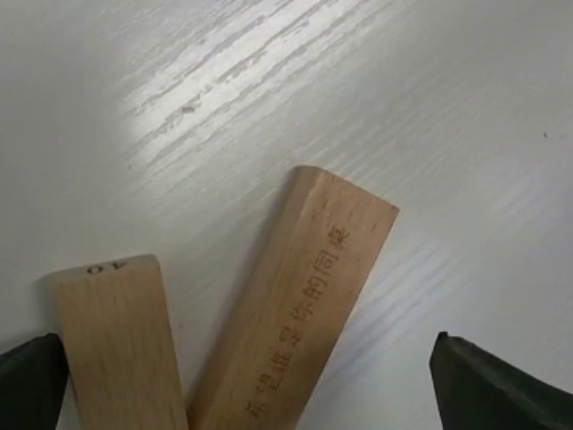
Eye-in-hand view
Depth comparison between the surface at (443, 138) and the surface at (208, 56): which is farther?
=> the surface at (443, 138)
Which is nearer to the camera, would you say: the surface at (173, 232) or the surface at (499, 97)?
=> the surface at (173, 232)
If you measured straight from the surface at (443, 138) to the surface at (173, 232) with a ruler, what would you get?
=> 7.7 centimeters
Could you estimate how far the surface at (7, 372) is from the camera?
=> 11.7 centimeters
